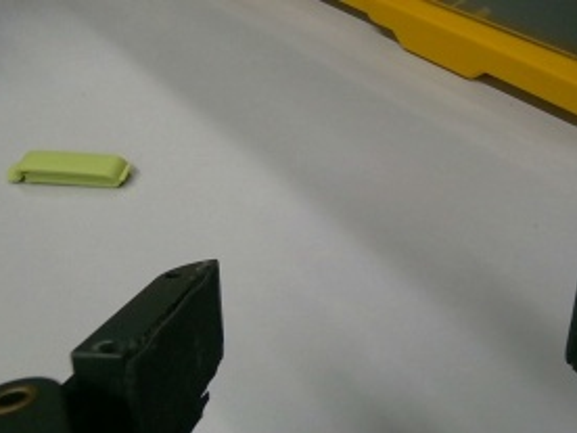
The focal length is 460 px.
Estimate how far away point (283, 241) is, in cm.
19.5
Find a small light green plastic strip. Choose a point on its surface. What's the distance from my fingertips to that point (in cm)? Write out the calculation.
Where the fingertips would meet: at (386, 277), depth ≈ 11.2 cm
Small light green plastic strip: at (51, 168), depth ≈ 22.1 cm
Forward = object depth − fingertip depth = 22.1 − 11.2 = 10.9 cm
Right of the fingertips ≈ -15.5 cm
Down from the fingertips ≈ -4.7 cm
Distance = √(forward² + right² + down²) = √(10.9² + (-15.5)² + (-4.7)²) = 19.5 cm
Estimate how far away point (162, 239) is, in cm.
20.3
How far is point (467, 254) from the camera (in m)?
0.182
